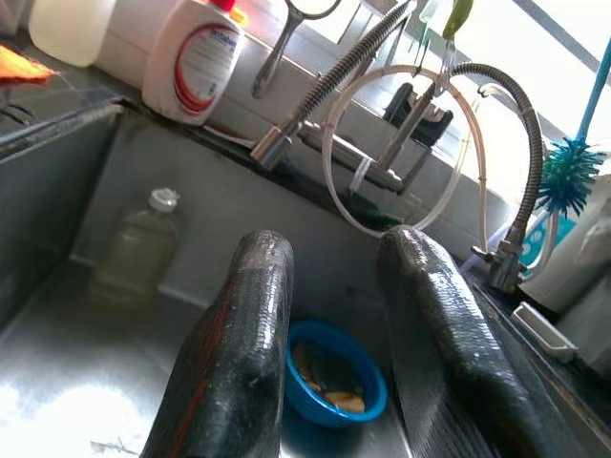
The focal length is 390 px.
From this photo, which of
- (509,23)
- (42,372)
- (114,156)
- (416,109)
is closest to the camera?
(42,372)

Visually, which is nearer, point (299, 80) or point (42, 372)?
point (42, 372)

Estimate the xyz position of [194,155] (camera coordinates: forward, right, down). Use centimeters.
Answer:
(46.8, -14.0, -9.3)

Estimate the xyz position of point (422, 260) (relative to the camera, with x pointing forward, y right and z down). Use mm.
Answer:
(79, 24, 6)

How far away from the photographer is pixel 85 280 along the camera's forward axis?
47.6cm

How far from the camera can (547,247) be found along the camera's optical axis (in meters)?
0.47

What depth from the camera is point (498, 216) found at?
2.005ft

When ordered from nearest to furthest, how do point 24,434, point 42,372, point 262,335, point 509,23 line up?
point 262,335, point 24,434, point 42,372, point 509,23

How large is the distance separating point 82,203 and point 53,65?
0.15 metres

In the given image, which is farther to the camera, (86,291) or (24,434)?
(86,291)

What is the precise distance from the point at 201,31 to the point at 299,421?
475 mm

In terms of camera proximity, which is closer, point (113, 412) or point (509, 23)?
point (113, 412)

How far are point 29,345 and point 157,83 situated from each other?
30.5cm

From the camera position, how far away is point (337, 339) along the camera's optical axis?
0.59 meters

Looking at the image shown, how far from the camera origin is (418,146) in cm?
55.7

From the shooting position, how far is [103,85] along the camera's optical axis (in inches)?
16.93

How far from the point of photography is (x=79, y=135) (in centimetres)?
33.3

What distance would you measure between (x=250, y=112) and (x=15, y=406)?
0.40 meters

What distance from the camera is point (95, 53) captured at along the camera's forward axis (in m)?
0.45

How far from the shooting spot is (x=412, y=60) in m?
0.49

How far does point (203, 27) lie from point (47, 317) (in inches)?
14.12

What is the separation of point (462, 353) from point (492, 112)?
63.9cm

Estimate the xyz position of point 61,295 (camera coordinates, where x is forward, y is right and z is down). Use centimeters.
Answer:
(44.1, -28.6, 7.5)
